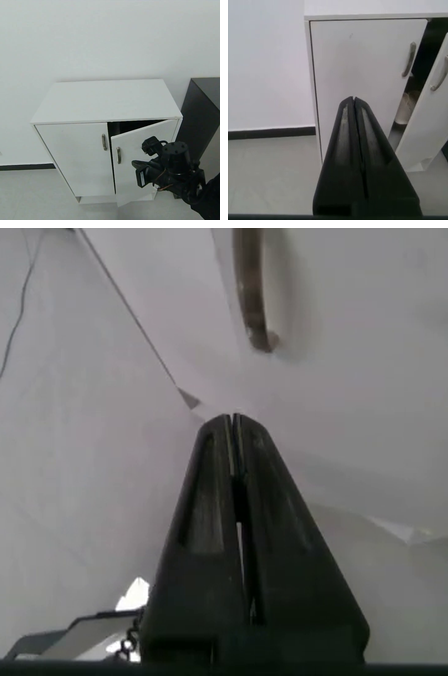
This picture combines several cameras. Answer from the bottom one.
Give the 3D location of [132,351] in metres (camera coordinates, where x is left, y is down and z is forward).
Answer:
(0.234, -0.255, 1.026)

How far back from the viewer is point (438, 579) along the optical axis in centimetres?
75.3

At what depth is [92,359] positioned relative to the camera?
1.046 m

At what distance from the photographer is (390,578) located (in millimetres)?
768

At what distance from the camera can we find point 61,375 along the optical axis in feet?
3.457

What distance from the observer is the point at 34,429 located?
3.359ft

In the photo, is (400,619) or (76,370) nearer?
(400,619)

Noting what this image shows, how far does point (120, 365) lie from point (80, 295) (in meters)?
0.275

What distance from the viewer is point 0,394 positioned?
3.570 feet

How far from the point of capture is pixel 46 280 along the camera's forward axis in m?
1.164

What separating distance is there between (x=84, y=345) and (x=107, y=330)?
0.075 meters

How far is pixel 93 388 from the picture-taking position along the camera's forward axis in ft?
3.336

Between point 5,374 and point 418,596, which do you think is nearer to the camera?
point 418,596

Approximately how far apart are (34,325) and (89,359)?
232 mm

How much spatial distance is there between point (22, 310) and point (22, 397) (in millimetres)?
285

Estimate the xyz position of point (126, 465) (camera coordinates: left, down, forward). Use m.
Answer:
(0.228, 0.030, 0.936)

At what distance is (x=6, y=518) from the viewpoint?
3.243ft

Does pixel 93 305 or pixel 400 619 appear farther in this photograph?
pixel 93 305

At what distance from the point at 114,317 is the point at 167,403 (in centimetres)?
30.8

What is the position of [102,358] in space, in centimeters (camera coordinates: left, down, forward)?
(31.5, -24.3, 104.0)

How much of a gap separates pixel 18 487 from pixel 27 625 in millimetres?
330
